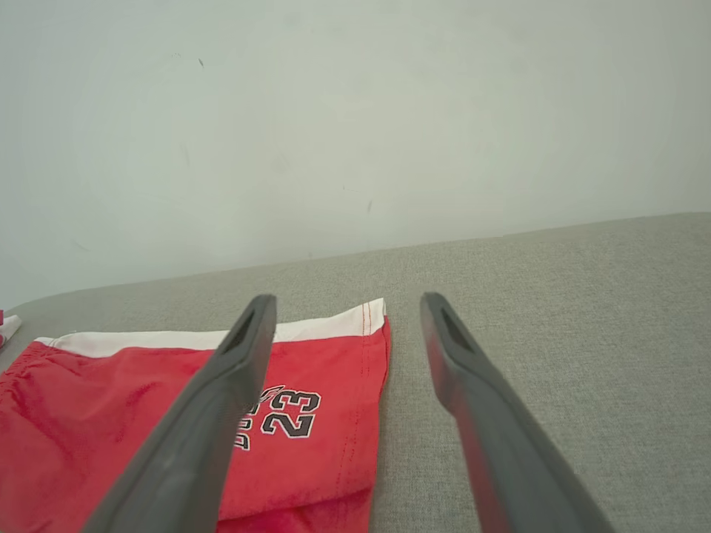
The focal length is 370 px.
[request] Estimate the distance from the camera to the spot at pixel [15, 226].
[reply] roughly 26.6 in
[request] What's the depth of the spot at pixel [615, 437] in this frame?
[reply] roughly 7.3 in
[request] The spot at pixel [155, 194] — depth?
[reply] roughly 23.3 in
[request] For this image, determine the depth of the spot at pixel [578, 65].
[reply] roughly 16.5 in
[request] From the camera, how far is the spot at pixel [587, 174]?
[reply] roughly 19.0 in
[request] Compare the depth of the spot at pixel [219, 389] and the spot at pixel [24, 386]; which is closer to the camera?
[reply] the spot at pixel [219, 389]
